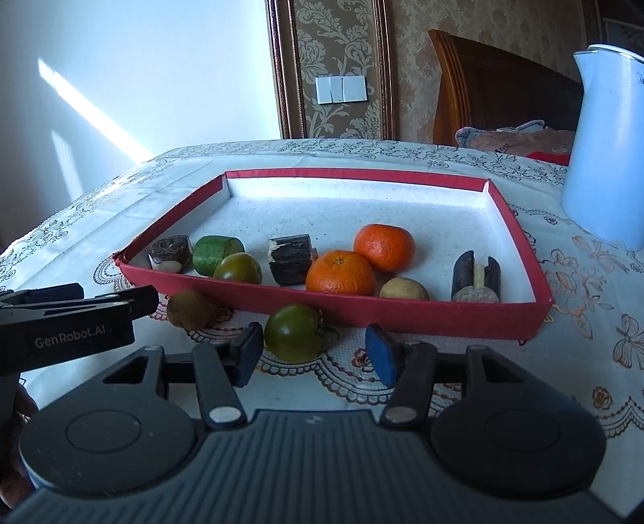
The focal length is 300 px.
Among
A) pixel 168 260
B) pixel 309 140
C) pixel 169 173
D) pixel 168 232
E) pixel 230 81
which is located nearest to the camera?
pixel 168 260

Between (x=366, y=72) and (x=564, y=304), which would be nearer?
(x=564, y=304)

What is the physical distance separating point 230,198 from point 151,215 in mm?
118

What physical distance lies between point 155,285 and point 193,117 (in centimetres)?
80.1

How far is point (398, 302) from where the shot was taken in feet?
0.502

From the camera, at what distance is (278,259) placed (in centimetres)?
20.2

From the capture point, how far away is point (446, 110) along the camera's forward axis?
3.234ft

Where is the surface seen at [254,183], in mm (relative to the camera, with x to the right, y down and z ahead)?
(-72, -88, 355)

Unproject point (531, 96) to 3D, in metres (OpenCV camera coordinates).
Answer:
(1.114, -0.811, 1.067)

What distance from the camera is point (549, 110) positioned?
3.746ft

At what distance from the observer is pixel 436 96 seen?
1.032 meters

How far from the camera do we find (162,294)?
226 mm

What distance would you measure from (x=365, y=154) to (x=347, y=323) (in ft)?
1.239

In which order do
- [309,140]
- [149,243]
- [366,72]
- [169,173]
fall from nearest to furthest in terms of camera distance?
[149,243] → [169,173] → [309,140] → [366,72]

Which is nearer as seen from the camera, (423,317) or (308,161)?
(423,317)

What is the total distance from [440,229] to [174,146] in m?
0.882

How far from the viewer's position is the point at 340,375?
0.155 metres

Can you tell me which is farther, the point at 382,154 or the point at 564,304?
the point at 382,154

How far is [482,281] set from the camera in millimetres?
155

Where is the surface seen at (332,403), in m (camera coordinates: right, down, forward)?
(0.010, 0.076, 0.141)

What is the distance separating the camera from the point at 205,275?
224 mm

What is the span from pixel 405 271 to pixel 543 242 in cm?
16.2

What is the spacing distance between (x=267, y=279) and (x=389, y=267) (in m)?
0.092
